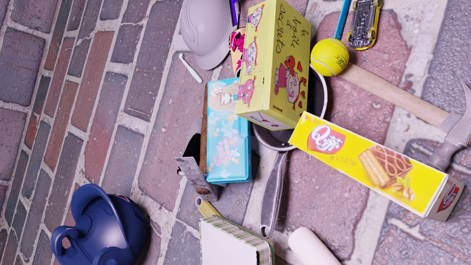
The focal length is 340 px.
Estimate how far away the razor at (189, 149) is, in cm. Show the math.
Opposite edges: (200, 117), (183, 175)
Actual size across the line of sight ≈ 15.6 cm
Apparent size = sqrt((200 - 183)^2 + (175 - 117)^2) = 60 px
Distance = focal length * actual size / apparent size = 340 * 15.6 / 60 = 88.4 cm
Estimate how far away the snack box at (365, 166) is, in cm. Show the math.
Opposite edges: (295, 127), (454, 206)
Actual size across the line of sight ≈ 26.9 cm
Apparent size = sqrt((454 - 295)^2 + (206 - 127)^2) = 178 px
Distance = focal length * actual size / apparent size = 340 * 26.9 / 178 = 51.4 cm
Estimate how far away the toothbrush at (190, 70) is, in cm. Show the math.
Opposite edges: (179, 54), (201, 83)
Actual size across the line of sight ≈ 10.7 cm
Apparent size = sqrt((201 - 179)^2 + (83 - 54)^2) = 36 px
Distance = focal length * actual size / apparent size = 340 * 10.7 / 36 = 101.1 cm
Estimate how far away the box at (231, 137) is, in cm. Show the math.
Opposite edges: (229, 78), (229, 183)
Actual size across the line of sight ≈ 23.6 cm
Apparent size = 183 - 78 = 105 px
Distance = focal length * actual size / apparent size = 340 * 23.6 / 105 = 76.4 cm
